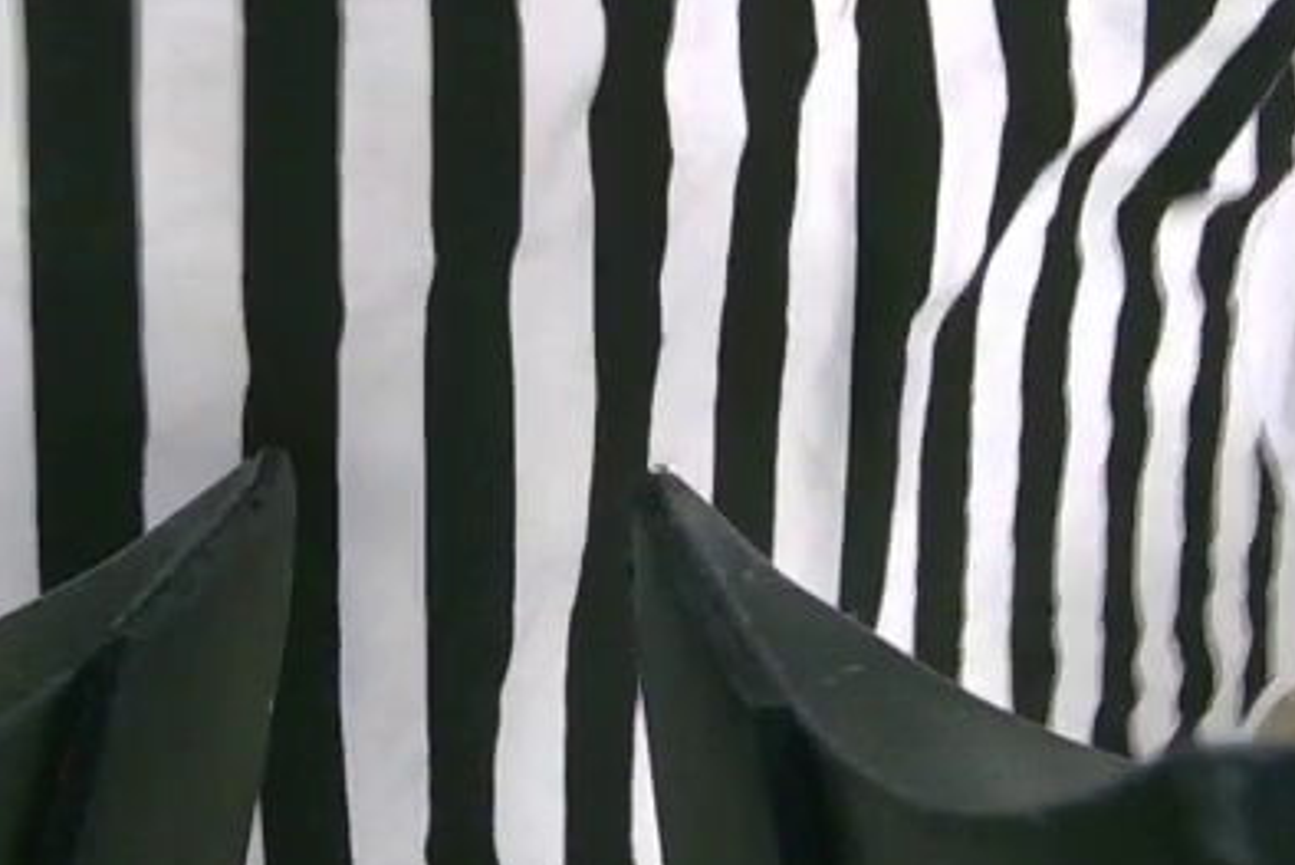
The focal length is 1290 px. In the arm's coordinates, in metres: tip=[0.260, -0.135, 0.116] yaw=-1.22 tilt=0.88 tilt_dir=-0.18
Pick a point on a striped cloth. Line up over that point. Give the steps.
Striped cloth: at (491, 27)
Going straight down, the gripper lands at: (183, 358)
Error right in the image ≈ 0.064 m
Error up in the image ≈ 0.063 m
Image right, in the arm's axes = (cos(yaw), sin(yaw)) = (cos(-1.22), sin(-1.22)) = (0.344, -0.939)
Image up, in the arm's axes = (-sin(yaw), cos(yaw)) = (0.939, 0.344)
Move = error right × image right + error up × image up = 0.064 × (0.344, -0.939) + 0.063 × (0.939, 0.344) = (0.081, -0.038) m
New position = tip + move = (0.260, -0.135) + (0.081, -0.038) = (0.341, -0.173) m
Distance to move = √(0.081² + (-0.038)²) = 0.089 m
Lined up before the move (within 0.02 m)? 0.089 ≥ 0.02, so no
